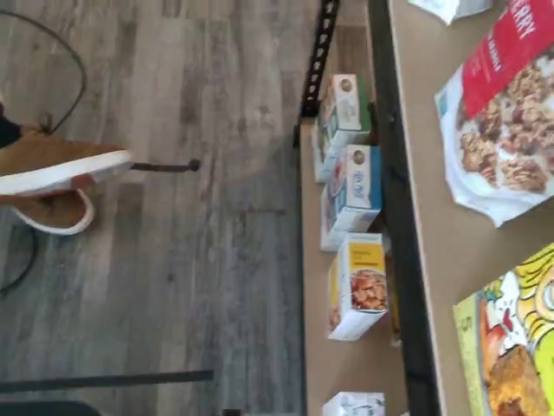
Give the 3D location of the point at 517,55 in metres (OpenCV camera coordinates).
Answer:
(0.140, -0.098, 0.317)

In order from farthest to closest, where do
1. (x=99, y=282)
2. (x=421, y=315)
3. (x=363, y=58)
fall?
(x=363, y=58) → (x=99, y=282) → (x=421, y=315)

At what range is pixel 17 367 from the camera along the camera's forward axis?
0.99 meters

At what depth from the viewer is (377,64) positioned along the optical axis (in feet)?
1.62

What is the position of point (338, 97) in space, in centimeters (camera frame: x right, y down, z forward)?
(10.1, -22.2, 96.7)

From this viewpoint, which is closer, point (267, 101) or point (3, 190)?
point (3, 190)

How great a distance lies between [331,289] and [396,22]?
600 mm

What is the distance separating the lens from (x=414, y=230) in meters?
0.38

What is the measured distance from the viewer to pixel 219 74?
1341 mm

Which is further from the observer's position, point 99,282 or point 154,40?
point 154,40

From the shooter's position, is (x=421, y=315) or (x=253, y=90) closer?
(x=421, y=315)

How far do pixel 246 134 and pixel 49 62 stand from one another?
533mm

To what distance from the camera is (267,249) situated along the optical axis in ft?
3.72

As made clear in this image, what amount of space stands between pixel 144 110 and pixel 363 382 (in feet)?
2.65

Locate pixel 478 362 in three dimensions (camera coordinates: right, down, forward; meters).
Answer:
(0.112, 0.084, 0.304)

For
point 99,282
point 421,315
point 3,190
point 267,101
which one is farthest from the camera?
point 267,101

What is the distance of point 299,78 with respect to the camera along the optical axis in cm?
135.5

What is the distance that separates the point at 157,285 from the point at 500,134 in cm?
86.9

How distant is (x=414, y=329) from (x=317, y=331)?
0.64m

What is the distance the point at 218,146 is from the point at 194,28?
38.7cm

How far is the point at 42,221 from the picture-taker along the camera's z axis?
3.503ft

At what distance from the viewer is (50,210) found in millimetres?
1073

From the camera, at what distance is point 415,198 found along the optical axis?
0.38m
